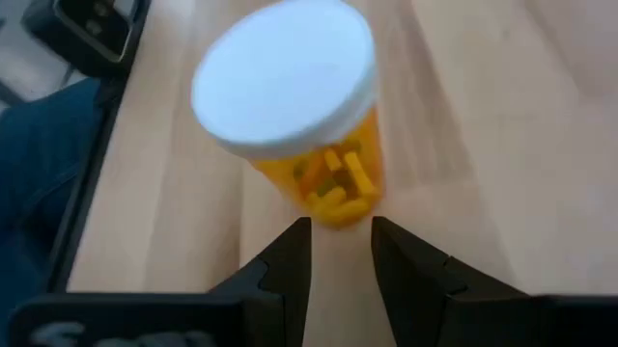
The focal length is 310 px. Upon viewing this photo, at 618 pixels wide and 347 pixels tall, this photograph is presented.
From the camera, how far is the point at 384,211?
0.115 m

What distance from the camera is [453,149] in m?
0.117

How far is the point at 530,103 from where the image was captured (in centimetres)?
11.5

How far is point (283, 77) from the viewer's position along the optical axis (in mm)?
71

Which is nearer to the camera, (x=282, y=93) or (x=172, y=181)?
(x=282, y=93)

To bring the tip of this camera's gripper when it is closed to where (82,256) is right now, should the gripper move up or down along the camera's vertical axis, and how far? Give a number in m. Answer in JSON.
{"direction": "down", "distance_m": 0.021}

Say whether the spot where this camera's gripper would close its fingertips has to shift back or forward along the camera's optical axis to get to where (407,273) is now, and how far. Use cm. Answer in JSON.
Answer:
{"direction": "back", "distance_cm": 3.5}

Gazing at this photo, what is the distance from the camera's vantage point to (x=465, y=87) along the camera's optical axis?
12.7cm

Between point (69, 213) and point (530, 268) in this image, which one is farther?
point (69, 213)

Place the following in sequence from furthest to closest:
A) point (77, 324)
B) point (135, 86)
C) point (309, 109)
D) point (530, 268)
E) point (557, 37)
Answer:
point (135, 86) → point (557, 37) → point (530, 268) → point (309, 109) → point (77, 324)

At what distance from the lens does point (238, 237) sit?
129 millimetres

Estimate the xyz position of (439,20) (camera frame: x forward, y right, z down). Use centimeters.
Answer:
(14.8, 6.1, -7.4)

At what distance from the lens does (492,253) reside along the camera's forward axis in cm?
9.8

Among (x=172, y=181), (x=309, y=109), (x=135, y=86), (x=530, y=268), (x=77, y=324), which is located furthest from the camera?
(x=135, y=86)

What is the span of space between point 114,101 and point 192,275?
0.140 metres

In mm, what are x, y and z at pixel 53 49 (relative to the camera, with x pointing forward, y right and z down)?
(185, -154, -75)

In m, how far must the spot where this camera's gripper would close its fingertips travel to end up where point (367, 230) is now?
0.011

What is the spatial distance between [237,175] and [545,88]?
12.9 centimetres

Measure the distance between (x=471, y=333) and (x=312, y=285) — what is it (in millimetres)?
66

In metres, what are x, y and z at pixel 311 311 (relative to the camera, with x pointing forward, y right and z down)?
(0.106, 0.000, 0.047)

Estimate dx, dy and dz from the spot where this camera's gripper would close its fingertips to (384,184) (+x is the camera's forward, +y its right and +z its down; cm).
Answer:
(1.0, 1.8, -1.5)

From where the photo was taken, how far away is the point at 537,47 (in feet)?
0.411

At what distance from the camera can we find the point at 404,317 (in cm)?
7.7

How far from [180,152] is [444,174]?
0.127m

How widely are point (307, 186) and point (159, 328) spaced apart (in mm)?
58

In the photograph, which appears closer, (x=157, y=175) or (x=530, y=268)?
(x=530, y=268)

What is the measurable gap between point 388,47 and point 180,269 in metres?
0.138
